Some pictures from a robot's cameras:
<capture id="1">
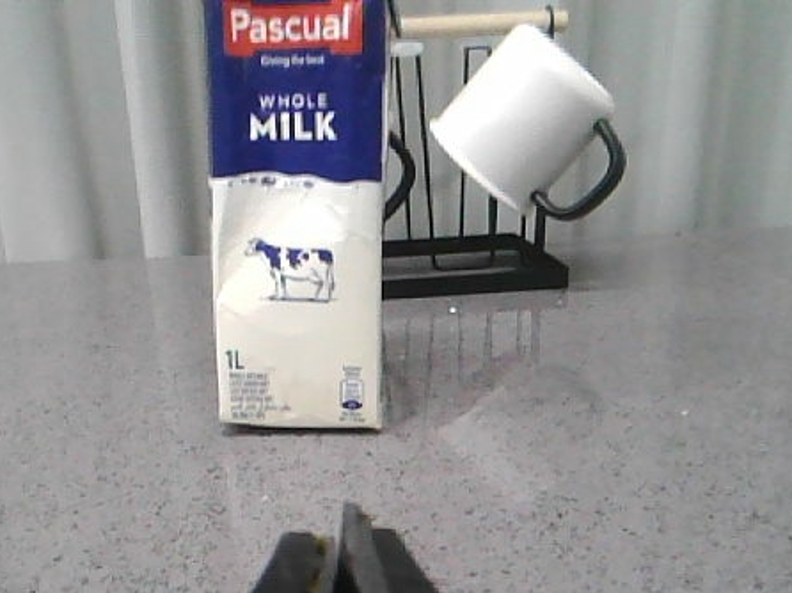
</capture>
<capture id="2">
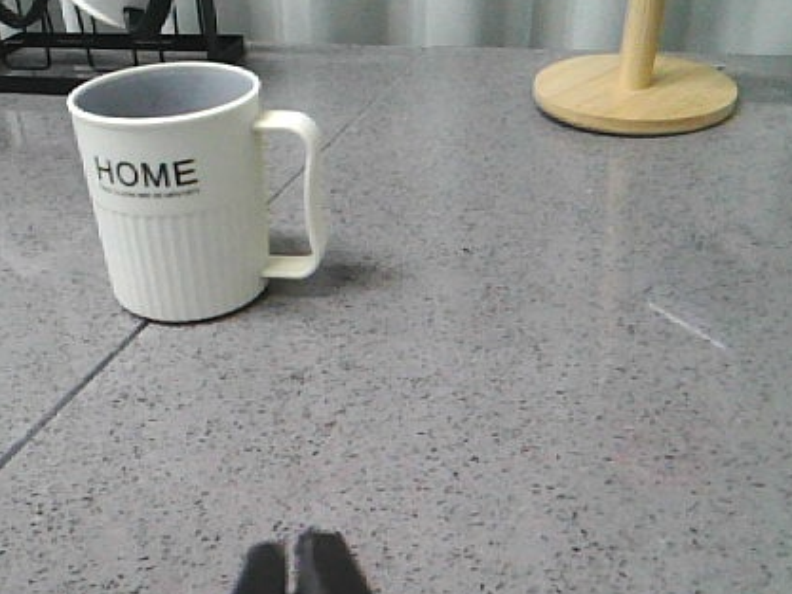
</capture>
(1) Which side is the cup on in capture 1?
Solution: right
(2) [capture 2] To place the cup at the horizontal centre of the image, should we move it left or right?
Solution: right
